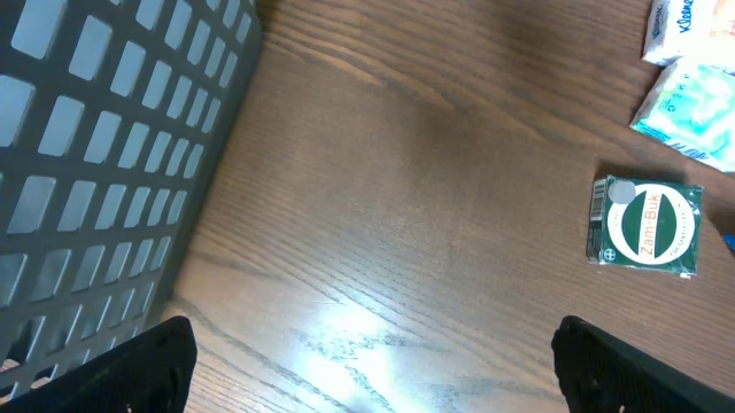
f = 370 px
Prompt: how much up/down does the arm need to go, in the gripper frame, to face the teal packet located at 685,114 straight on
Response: 19mm up

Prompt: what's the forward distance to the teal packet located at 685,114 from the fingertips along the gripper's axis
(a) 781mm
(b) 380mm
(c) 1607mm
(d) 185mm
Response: d

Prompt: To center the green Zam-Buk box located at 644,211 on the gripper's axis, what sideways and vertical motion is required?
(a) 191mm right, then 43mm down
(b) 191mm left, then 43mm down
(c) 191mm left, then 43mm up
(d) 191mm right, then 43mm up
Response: a

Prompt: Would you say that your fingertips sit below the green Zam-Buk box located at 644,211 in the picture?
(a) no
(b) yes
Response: b

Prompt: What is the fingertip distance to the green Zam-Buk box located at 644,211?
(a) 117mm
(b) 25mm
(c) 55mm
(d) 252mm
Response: d

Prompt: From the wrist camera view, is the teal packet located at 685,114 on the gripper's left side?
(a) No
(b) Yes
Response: a

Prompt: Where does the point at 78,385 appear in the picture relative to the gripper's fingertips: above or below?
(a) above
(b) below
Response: b

